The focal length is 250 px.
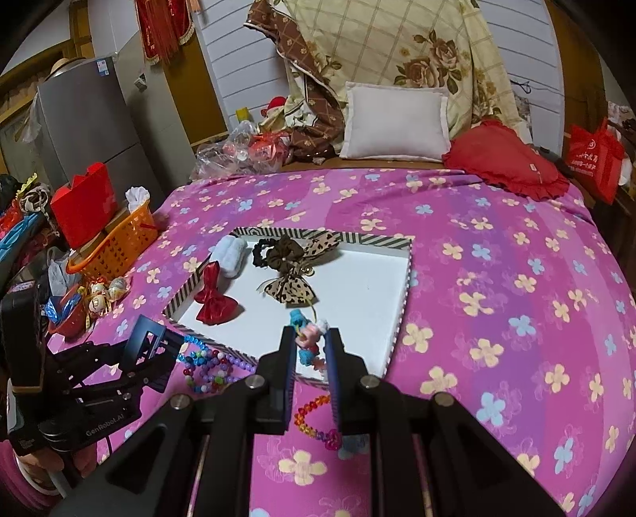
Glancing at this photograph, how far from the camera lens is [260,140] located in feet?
2.945

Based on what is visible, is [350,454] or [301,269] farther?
[301,269]

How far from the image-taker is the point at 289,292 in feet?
1.088

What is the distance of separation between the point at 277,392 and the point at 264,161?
0.898m

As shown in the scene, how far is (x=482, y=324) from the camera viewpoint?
0.237 meters

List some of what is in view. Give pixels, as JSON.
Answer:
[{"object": "colourful bead bracelet", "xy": [295, 318]}, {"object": "orange bead bracelet", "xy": [318, 421]}]

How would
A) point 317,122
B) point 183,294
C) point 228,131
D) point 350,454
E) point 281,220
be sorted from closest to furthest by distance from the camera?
1. point 350,454
2. point 183,294
3. point 281,220
4. point 317,122
5. point 228,131

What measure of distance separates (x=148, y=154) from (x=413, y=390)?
82.16 inches

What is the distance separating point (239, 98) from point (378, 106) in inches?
28.88

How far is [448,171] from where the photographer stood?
1.674 ft

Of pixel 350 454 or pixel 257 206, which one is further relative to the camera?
pixel 257 206

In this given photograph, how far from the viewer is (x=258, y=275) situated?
1.295ft

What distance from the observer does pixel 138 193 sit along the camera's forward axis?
22.29 inches

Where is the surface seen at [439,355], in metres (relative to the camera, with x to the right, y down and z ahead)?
(0.148, 0.093, 0.230)

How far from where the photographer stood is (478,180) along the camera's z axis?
47.0 centimetres

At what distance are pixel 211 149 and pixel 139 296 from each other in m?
0.703

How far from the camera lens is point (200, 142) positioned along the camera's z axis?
1.250 m

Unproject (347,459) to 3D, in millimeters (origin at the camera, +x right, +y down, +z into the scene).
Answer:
(38, 176, 176)
